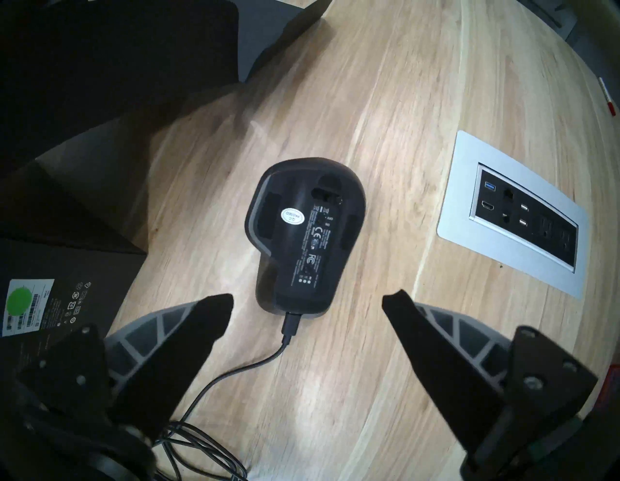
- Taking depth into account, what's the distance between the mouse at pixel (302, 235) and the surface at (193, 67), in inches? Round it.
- 5 in
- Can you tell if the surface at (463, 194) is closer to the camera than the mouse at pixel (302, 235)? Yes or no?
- no
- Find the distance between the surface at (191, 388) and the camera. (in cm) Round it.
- 18 cm
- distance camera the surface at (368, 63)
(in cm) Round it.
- 23 cm
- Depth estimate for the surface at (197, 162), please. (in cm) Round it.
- 21 cm
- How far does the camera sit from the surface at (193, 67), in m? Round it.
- 0.13 m
